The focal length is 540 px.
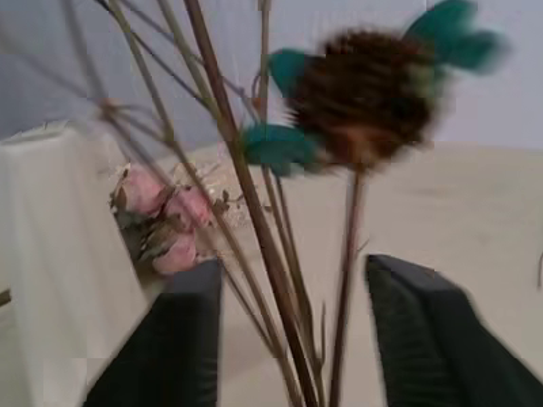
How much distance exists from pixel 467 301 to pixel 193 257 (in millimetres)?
358

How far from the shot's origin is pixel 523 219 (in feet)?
1.59

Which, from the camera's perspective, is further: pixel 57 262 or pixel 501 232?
pixel 501 232

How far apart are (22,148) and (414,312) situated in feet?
0.71

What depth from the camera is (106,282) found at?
26.5 cm

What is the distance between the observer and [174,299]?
82 mm

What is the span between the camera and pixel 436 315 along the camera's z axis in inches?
2.88

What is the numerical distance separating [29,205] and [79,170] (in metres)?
0.03

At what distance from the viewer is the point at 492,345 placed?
7.0 cm

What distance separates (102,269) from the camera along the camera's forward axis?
26.4cm

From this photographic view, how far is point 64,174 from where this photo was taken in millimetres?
253

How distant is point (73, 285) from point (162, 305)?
0.631ft

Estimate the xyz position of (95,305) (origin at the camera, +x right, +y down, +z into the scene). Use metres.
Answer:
(-0.087, 0.051, 0.261)

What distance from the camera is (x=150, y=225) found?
1.351ft

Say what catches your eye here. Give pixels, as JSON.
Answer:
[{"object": "stems", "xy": [283, 277]}]

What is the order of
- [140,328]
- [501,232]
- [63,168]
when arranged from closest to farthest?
1. [140,328]
2. [63,168]
3. [501,232]

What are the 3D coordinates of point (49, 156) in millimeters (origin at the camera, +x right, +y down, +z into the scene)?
(-103, -22, 247)

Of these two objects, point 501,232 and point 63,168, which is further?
point 501,232
